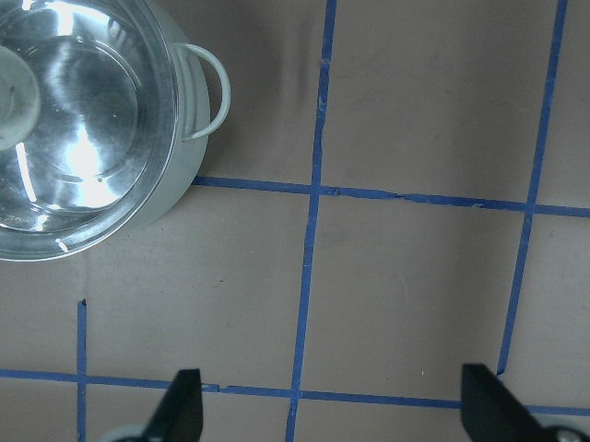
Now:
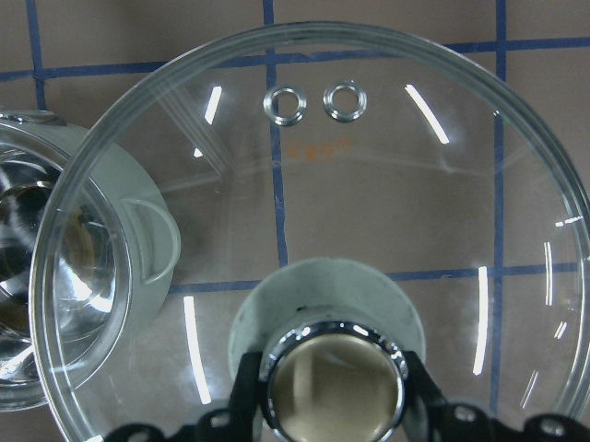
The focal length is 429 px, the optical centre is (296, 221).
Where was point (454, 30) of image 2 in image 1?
out of view
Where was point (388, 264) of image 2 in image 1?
[421, 185]
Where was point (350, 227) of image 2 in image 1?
[390, 141]
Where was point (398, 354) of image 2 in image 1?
moved
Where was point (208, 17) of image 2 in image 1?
out of view
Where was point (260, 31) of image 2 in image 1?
out of view
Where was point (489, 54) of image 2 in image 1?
out of view
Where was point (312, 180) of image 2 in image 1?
[359, 84]
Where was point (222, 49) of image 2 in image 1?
out of view
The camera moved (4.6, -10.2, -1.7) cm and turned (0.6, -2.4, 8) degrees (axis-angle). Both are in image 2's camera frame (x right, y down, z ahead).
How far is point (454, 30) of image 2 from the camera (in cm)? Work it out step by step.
Match in image 1: out of view, so can't triangulate
Depth by eye ≈ 43.4 cm
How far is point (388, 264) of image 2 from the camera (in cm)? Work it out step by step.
Match in image 1: (421, 185)
Lens distortion: small
Without the rotation = (421, 185) rotated by (-0.6, 2.4, -8) degrees = (435, 171)
Parallax in y = 171 - 264 = -93 px
Pixels from centre = 171 - 221 = -50 px
Depth = (focal length × move down - pixels from centre × move ahead) / parallax = (429 × (-10.2) - (-50) × (-1.7)) / (-93) = (-4375.8 - 85) / (-93) = -4460.8 / (-93) = 48.0 cm
